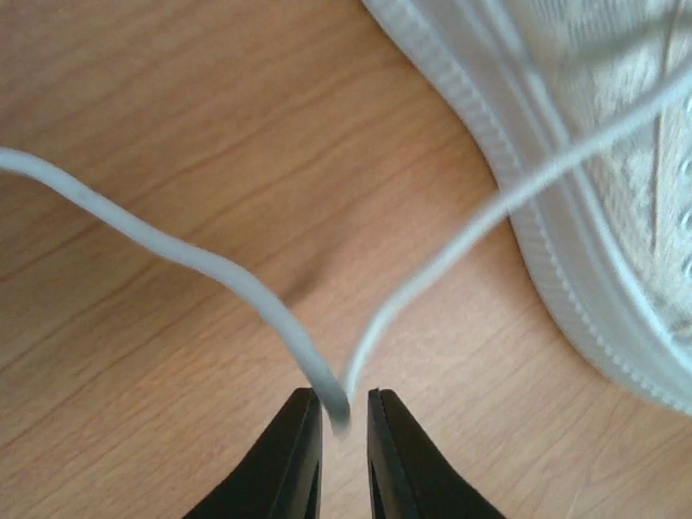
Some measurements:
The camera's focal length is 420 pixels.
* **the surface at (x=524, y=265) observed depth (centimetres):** 16.2
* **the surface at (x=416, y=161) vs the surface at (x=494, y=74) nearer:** surface at (x=494, y=74)
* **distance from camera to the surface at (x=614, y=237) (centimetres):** 11.7
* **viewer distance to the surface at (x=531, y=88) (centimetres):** 10.7
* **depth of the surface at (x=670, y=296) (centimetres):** 12.3
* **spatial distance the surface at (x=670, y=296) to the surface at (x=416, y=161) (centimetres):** 8.7
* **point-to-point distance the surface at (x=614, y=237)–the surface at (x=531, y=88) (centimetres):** 4.8
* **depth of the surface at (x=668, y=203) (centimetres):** 10.9
